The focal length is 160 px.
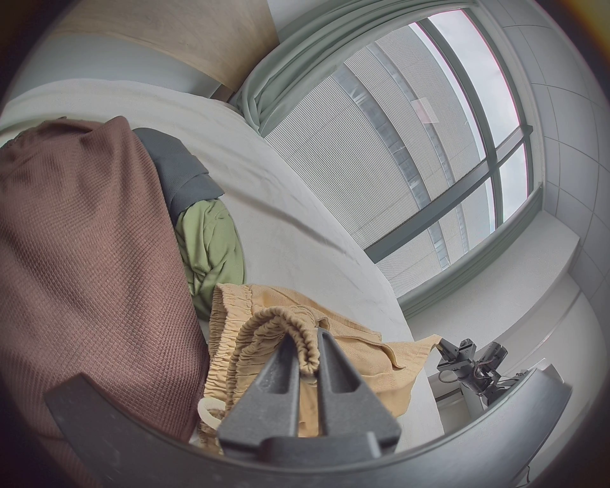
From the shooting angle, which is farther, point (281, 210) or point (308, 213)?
point (308, 213)

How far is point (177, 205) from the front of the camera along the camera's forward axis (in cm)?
13.1

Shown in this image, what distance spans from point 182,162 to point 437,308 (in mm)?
2393

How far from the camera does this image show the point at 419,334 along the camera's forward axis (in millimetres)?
1542

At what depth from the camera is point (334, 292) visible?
39.0 cm

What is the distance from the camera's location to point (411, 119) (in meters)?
0.838

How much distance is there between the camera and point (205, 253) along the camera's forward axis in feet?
0.470

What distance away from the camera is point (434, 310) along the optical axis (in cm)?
157.3

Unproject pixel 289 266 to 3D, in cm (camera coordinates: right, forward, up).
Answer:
(-2.9, 30.8, -4.1)

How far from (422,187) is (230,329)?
1.559 m

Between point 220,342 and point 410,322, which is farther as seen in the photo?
point 410,322

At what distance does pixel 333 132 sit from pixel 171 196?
43.15 inches

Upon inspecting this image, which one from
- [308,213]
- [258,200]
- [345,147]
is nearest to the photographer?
[258,200]

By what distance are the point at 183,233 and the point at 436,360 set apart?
7.469ft

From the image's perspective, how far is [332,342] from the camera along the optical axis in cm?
7.0

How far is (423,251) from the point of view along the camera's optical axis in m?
1.406

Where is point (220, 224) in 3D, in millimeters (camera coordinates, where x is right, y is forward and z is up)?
(-93, 169, 22)

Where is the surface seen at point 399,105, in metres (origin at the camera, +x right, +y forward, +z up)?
(0.631, 0.800, 0.927)

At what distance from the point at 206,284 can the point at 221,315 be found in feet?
0.121

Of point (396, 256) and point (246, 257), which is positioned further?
point (396, 256)

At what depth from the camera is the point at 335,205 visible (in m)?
1.222

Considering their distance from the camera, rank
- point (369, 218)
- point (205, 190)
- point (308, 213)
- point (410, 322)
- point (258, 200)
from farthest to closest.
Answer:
point (410, 322), point (369, 218), point (308, 213), point (258, 200), point (205, 190)

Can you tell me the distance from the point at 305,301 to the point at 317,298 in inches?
3.90
